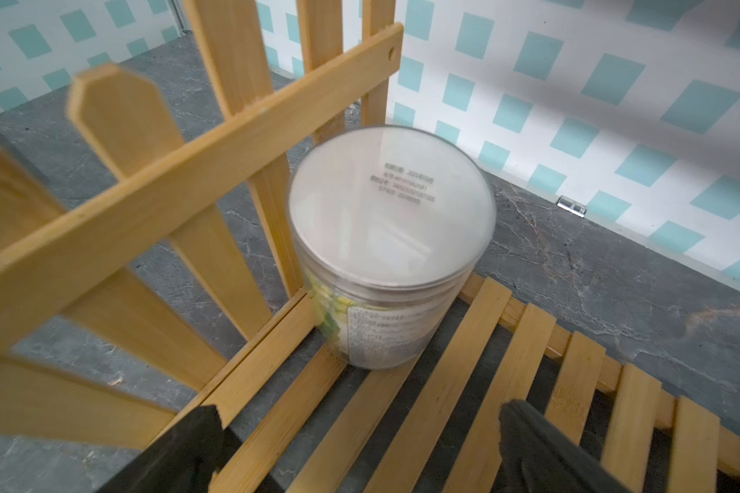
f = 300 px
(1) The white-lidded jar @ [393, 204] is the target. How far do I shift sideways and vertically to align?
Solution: right: 1.3 cm, then up: 5.2 cm
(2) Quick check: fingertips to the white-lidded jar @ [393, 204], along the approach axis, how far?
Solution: 5.6 cm
